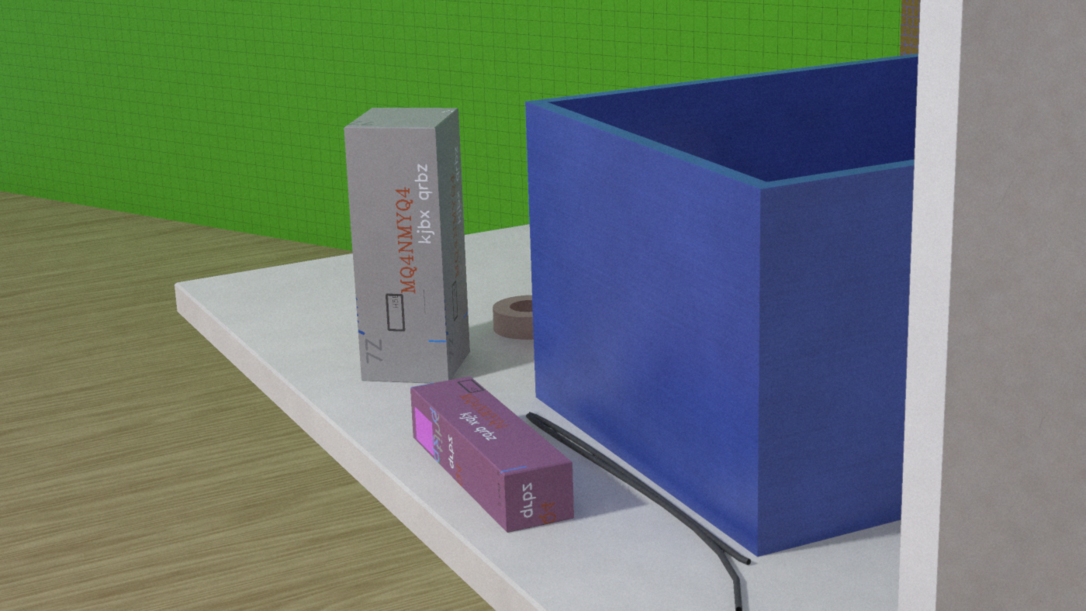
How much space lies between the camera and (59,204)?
506.5 centimetres

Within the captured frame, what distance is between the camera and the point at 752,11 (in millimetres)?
3608

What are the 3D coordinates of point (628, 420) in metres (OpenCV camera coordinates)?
(0.056, 0.075, 1.100)

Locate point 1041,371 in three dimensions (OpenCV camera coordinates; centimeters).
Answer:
(17.4, 2.3, 58.5)

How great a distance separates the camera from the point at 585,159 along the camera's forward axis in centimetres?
109.7

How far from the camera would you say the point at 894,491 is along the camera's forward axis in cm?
100.9

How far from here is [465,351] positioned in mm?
1319

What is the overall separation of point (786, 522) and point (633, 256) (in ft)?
0.640

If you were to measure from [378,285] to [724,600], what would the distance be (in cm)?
43.2

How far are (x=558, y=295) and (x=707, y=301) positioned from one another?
207 millimetres

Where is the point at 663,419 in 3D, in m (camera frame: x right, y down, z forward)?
(0.076, 0.072, 1.055)

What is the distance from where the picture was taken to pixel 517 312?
1367 millimetres

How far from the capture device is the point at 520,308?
139.7 cm

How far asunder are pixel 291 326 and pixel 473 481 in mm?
402

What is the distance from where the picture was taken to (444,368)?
4.141ft

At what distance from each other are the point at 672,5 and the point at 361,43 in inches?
36.24

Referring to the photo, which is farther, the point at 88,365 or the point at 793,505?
the point at 88,365

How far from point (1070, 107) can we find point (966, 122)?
0.045 metres

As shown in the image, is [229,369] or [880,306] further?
[229,369]

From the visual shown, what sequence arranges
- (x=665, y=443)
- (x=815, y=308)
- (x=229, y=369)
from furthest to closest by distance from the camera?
(x=229, y=369)
(x=665, y=443)
(x=815, y=308)

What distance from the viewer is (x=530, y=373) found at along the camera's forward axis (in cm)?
128.4

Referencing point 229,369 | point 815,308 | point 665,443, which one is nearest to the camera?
point 815,308
